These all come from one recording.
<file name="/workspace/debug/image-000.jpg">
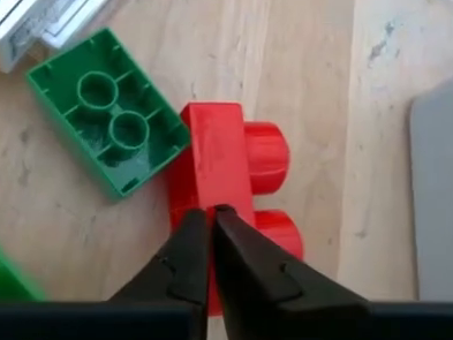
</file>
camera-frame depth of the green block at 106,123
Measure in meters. About 0.099 metres.
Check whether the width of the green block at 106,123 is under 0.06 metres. Yep.
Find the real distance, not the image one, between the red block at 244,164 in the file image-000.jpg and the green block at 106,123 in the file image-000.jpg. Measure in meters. About 0.039 metres.
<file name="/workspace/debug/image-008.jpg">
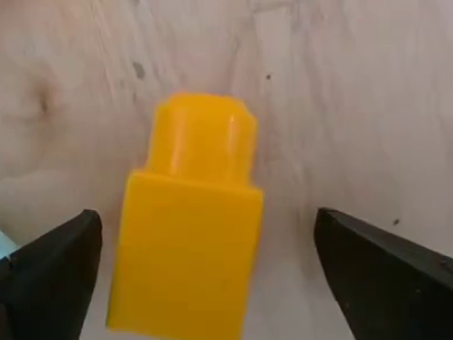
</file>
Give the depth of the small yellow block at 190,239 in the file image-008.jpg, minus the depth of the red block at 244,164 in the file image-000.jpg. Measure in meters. -0.020 metres.
